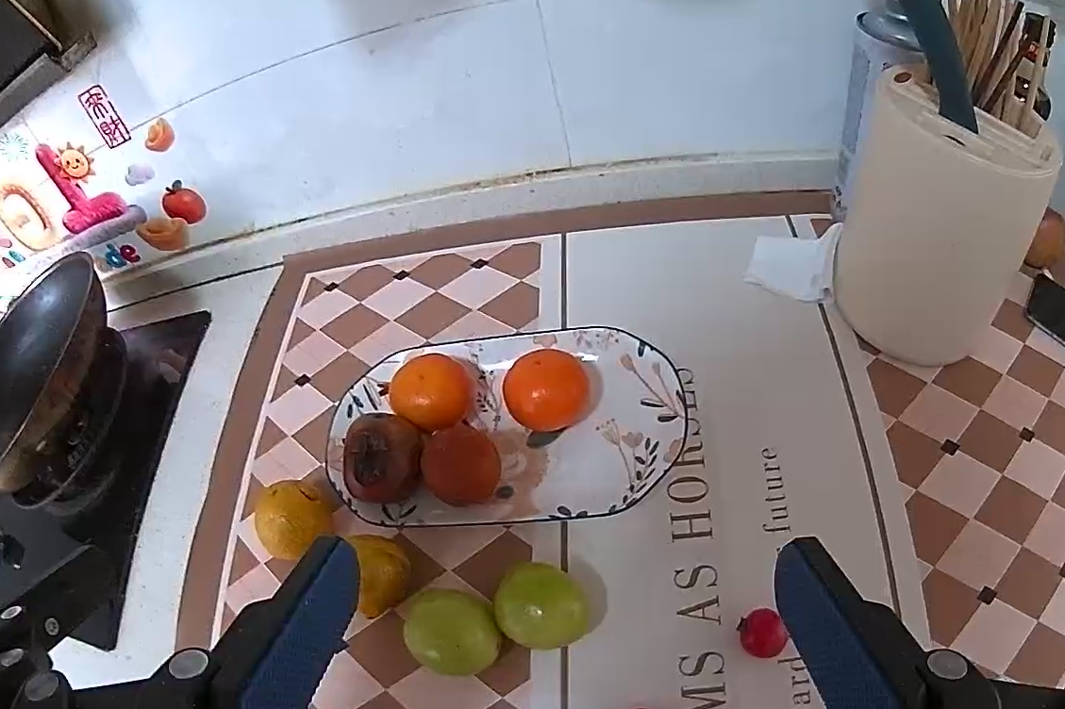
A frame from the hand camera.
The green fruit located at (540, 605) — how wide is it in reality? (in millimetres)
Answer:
Approx. 57 millimetres
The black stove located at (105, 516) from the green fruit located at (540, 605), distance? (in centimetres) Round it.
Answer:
Approx. 49 centimetres
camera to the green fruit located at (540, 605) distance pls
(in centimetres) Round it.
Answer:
Approx. 33 centimetres
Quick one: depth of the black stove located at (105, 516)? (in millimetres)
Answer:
Approx. 459 millimetres
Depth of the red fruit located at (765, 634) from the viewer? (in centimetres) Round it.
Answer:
Approx. 32 centimetres
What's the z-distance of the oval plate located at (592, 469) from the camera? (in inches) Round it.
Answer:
Approx. 16 inches
